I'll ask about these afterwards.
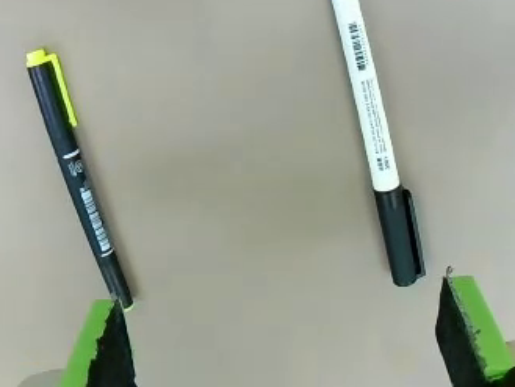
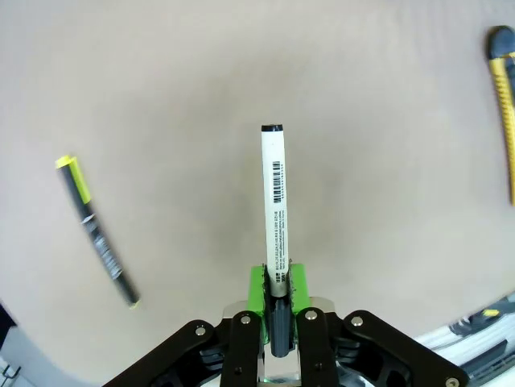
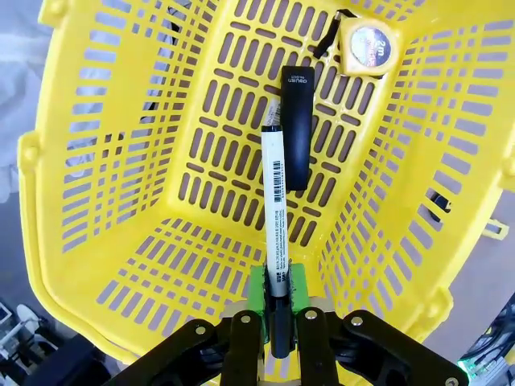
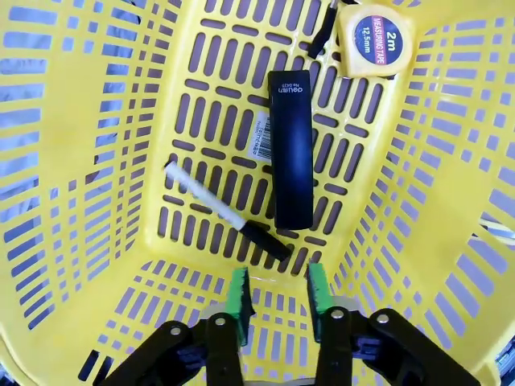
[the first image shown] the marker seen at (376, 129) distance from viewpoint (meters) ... 0.226
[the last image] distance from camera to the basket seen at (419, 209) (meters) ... 0.164
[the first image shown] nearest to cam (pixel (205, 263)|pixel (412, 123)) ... pixel (412, 123)
